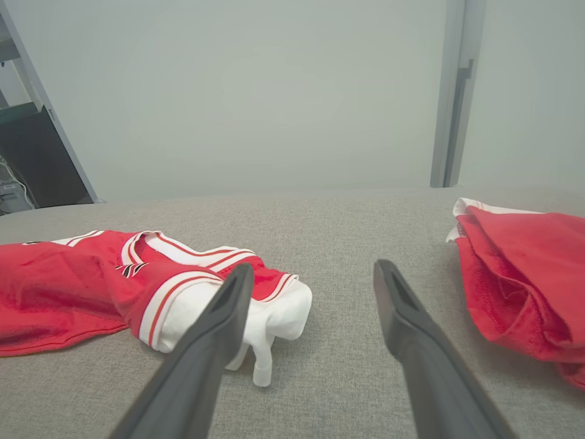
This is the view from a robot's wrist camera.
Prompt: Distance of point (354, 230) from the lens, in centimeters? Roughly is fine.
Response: 33 centimeters

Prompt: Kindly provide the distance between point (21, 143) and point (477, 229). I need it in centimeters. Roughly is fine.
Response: 193 centimeters

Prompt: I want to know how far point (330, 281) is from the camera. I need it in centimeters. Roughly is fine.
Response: 26 centimeters

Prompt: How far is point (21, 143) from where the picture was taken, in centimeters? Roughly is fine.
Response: 147 centimeters

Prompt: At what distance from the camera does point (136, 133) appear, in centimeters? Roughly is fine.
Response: 83 centimeters

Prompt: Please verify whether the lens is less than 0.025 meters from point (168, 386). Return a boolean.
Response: False

